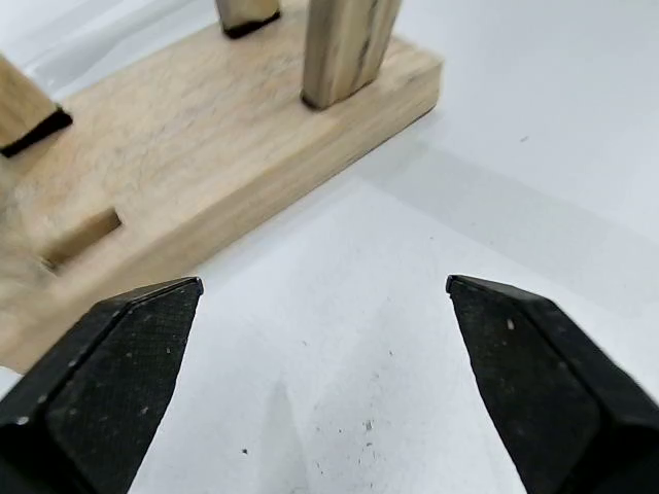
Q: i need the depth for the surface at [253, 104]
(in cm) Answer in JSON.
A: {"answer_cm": 17.1}
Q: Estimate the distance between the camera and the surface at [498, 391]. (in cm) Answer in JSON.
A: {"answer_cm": 7.3}
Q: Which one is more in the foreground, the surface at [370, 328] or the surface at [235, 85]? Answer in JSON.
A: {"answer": "surface at [370, 328]"}
